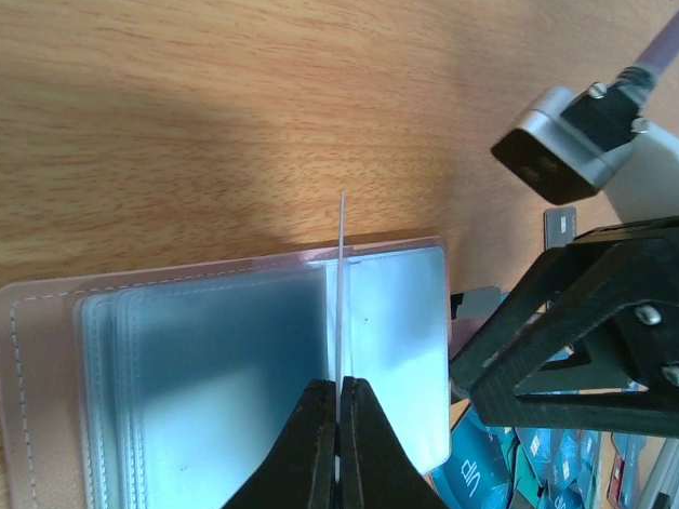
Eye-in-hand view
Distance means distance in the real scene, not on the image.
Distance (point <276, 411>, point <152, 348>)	4.2 cm
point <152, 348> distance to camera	10.2 cm
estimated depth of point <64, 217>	9.4 cm
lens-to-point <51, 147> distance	9.2 cm
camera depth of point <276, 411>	12.5 cm
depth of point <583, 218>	32.1 cm
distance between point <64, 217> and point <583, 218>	33.6 cm
